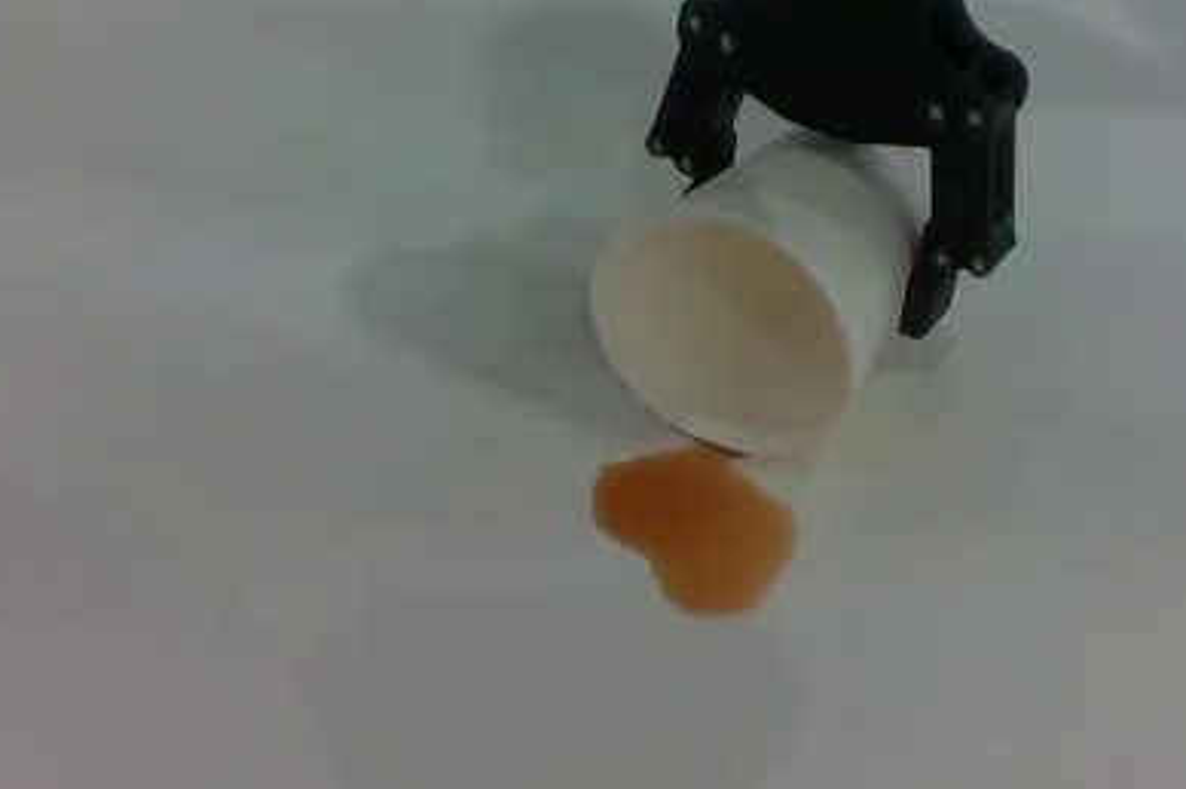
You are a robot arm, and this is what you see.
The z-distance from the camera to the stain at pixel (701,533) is 18.2 inches.
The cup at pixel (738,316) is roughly 3.3 inches across.
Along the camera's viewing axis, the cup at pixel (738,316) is 18.2 inches out.
